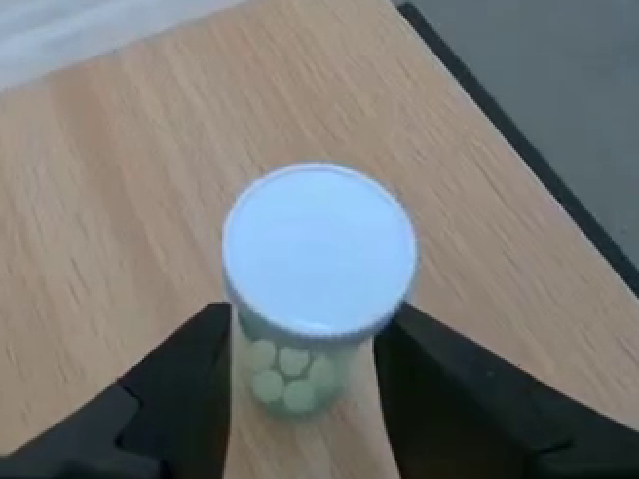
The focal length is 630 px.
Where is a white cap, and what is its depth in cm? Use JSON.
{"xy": [318, 224], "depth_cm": 8.7}
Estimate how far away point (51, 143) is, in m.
0.17
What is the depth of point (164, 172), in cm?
16.2
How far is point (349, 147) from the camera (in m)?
0.17
